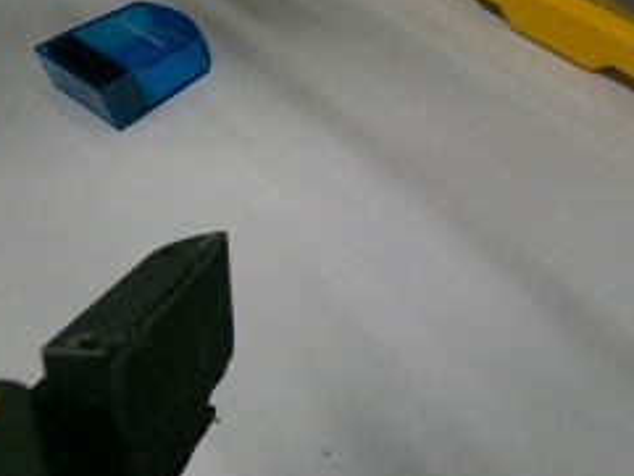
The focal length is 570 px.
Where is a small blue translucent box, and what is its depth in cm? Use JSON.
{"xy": [130, 56], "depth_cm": 25.1}
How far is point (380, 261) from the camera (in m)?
0.199
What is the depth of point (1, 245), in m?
0.207
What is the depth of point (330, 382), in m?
0.173
